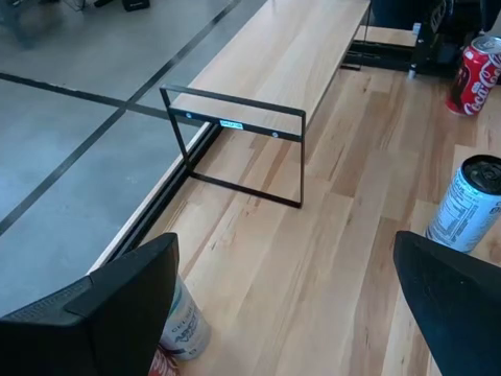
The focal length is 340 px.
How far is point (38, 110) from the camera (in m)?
2.23
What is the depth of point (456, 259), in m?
0.08
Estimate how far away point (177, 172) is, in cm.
57.1
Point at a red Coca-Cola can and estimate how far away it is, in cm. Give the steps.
Pixel: (485, 53)
Endpoints: (459, 68), (496, 82)
Size in the image = √((496 - 459)² + (82 - 68)²) = 40 px
Real size ≈ 6.3 cm
Depth = focal length × real size / size in the image = 340 × 6.3 / 40 = 53.5 cm
